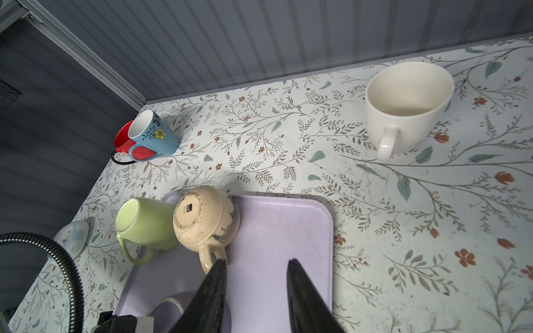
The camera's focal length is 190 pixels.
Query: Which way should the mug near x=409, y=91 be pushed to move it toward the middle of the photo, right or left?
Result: left
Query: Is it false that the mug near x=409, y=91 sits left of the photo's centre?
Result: yes
